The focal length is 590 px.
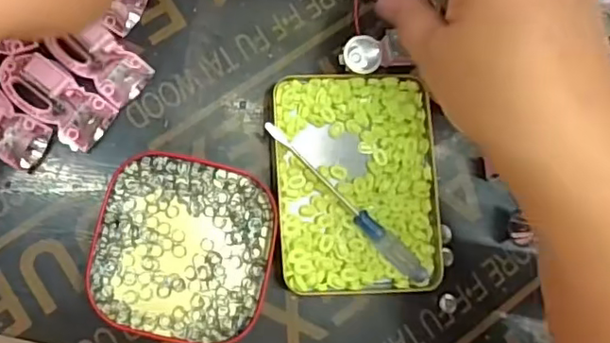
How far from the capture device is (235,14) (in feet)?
1.173

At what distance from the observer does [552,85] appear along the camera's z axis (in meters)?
0.256

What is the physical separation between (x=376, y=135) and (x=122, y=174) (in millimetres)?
155

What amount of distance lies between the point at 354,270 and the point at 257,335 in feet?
0.224

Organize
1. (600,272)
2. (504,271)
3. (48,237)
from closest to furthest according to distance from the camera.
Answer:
(600,272) → (48,237) → (504,271)

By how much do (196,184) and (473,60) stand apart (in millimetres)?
166

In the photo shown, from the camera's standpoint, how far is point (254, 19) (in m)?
0.361

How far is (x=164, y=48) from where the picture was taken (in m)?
0.344

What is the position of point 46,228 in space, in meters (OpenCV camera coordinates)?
(-0.147, 0.033, 0.321)

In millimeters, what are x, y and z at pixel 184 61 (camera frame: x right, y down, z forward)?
(-74, -67, 347)

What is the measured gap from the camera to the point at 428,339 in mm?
378

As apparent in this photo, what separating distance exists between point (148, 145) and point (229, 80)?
0.064 m

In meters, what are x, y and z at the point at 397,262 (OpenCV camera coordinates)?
(0.051, 0.052, 0.368)

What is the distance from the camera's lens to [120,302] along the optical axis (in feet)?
1.081

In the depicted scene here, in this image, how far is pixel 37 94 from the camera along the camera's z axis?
30.4 cm

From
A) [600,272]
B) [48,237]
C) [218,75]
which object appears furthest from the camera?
[218,75]

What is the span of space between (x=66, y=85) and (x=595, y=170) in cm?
25.3

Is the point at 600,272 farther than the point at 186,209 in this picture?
No

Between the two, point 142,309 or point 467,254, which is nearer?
point 142,309

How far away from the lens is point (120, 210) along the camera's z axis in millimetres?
330

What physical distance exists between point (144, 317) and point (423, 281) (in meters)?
0.163

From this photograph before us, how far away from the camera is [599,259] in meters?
0.261

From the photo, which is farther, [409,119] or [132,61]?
[409,119]
